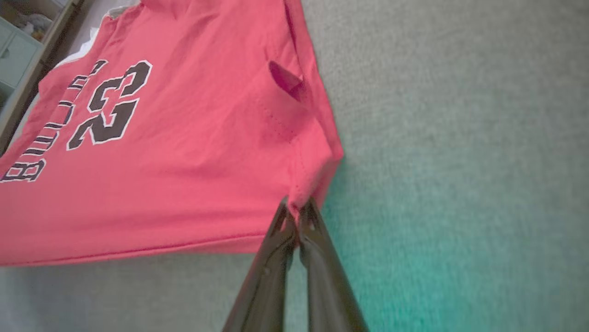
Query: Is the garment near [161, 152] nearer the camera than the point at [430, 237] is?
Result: No
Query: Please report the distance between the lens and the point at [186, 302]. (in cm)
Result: 14.2
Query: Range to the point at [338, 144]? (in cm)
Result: 12.0
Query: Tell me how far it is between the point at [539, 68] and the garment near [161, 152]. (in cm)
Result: 21.3
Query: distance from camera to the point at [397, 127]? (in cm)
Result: 11.1
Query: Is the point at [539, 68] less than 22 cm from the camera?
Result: Yes
